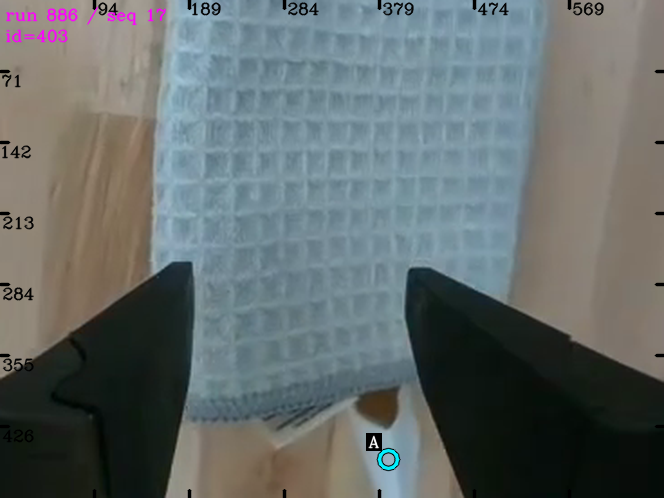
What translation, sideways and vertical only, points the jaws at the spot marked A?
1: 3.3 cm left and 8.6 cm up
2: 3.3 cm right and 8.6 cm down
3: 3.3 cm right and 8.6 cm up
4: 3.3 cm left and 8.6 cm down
2

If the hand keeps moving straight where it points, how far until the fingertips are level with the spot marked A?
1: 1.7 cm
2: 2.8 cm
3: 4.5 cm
3

